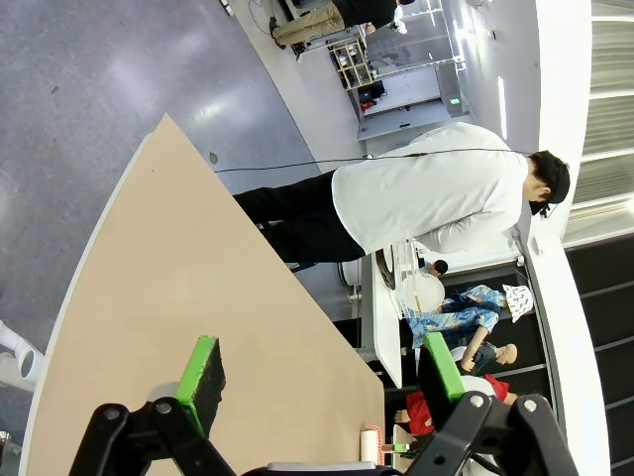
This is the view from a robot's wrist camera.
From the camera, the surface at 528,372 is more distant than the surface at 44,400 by 157.5 inches.
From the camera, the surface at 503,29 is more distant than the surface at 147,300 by 114.8 inches.
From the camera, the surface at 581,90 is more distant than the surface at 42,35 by 76.6 inches.
